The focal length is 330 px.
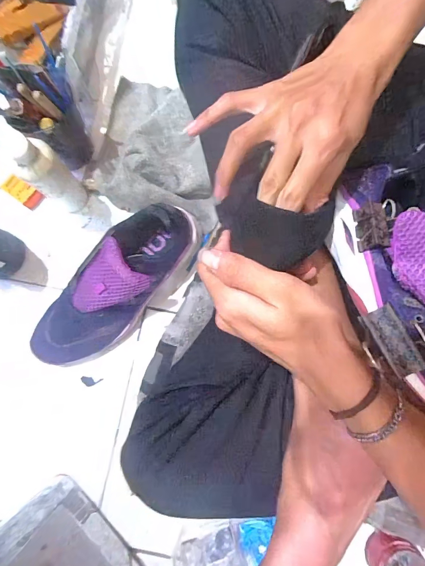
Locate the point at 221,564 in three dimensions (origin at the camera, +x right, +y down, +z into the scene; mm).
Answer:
(11, 328, 388)

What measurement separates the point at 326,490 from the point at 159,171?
0.405 metres

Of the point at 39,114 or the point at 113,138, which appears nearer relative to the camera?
the point at 39,114

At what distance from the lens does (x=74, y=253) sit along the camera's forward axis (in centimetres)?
48.4

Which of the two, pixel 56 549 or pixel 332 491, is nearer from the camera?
pixel 332 491

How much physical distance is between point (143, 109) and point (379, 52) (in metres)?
0.363

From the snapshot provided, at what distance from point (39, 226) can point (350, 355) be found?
0.449 m

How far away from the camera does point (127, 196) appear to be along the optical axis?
1.475 ft

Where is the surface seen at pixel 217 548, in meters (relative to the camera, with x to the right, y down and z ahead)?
(0.006, 0.315, 0.395)

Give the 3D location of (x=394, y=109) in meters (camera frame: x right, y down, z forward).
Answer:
(0.182, -0.173, 0.332)

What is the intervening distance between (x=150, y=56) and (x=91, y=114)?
151 mm

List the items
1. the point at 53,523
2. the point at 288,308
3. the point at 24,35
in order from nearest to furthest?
the point at 288,308
the point at 53,523
the point at 24,35

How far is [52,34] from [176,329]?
419mm

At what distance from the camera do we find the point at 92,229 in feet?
1.610

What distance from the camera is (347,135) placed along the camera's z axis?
234 mm

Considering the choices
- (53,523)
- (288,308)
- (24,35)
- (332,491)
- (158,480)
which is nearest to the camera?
(288,308)

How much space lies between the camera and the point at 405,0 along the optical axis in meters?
0.238

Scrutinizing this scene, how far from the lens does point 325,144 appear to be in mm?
229

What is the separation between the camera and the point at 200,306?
0.432 m

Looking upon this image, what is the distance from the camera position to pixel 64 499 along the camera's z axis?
0.389 metres

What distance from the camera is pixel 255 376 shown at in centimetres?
31.9

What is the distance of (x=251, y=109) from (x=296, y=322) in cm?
16.7
